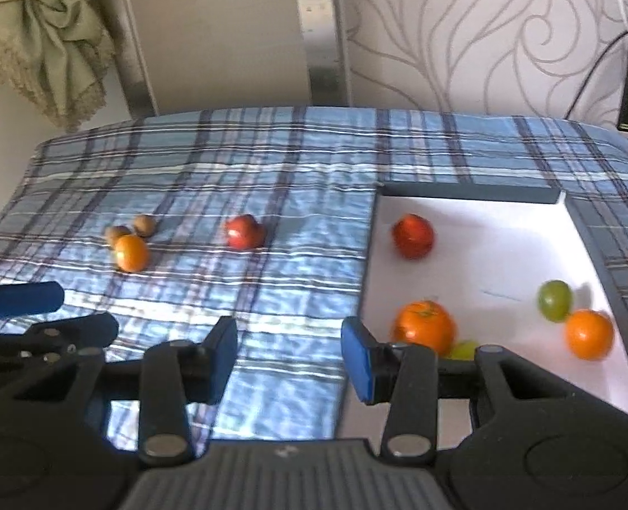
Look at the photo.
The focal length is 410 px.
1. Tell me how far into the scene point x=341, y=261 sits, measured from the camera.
335mm
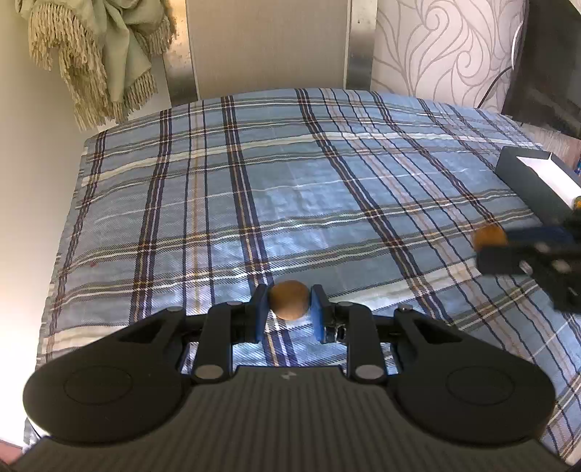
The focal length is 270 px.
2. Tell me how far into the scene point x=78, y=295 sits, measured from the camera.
164mm
